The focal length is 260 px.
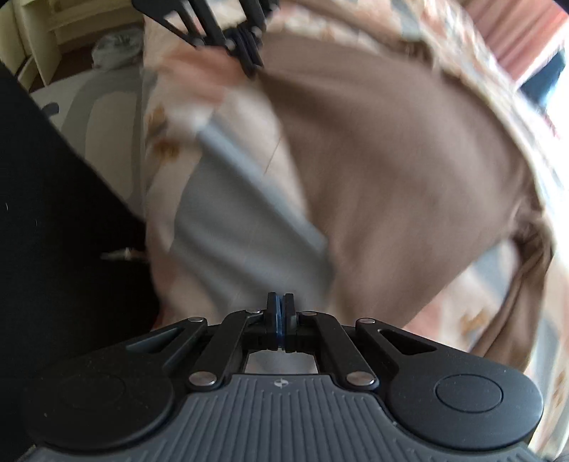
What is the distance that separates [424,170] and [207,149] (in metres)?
0.193

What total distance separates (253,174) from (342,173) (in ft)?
0.222

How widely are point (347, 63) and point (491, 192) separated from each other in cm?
25.1

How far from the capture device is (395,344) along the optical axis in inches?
3.11

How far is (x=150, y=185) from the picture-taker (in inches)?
6.39

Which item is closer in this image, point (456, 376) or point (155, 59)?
point (456, 376)

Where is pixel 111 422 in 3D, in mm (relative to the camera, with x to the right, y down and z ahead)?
(-35, 37, 36)

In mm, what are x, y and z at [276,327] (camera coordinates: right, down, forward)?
(-3, 32, 95)

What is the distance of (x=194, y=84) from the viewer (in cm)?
18.1

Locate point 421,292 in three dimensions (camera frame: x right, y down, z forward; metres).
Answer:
(0.102, 0.037, 0.175)

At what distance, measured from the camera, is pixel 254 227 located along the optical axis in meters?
0.157

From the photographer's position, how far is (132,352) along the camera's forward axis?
0.205ft

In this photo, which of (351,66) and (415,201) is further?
(351,66)

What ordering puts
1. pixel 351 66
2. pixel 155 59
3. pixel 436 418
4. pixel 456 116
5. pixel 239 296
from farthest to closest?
pixel 456 116
pixel 351 66
pixel 155 59
pixel 239 296
pixel 436 418

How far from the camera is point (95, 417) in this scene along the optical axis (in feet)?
0.118

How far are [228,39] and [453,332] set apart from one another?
28.9 cm

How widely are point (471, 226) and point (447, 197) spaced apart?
43 mm

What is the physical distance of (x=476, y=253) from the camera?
213 mm

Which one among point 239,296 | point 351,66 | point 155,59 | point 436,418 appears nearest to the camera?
point 436,418

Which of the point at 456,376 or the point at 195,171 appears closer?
the point at 456,376

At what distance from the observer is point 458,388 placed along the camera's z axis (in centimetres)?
4.7

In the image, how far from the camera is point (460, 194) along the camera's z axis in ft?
0.771

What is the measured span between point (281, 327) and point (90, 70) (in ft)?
4.247
